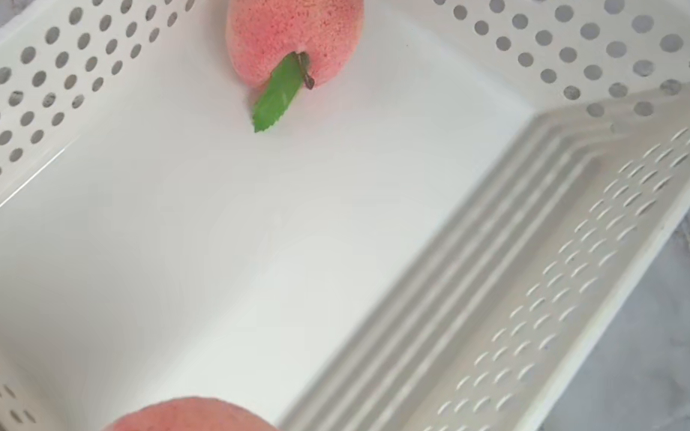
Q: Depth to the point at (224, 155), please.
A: 11.3 inches
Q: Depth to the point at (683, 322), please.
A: 12.8 inches
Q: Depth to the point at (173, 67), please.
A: 11.9 inches
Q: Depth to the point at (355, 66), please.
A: 13.2 inches
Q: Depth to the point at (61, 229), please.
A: 9.6 inches
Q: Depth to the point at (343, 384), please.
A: 10.2 inches
